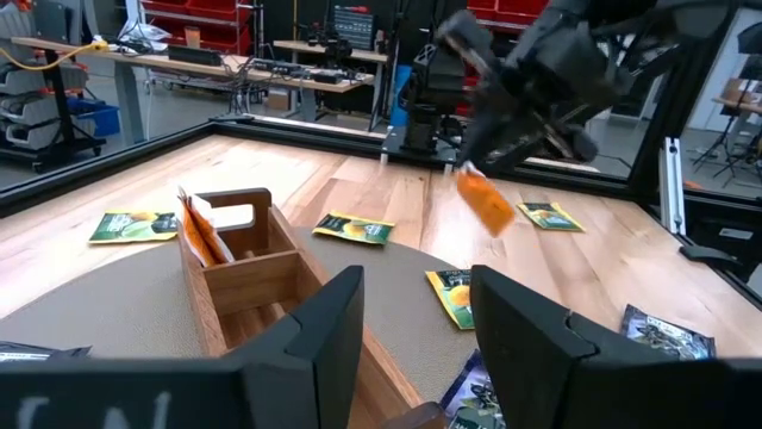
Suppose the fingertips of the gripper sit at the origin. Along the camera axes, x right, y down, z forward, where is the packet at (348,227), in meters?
(-0.048, -0.009, 0.303)
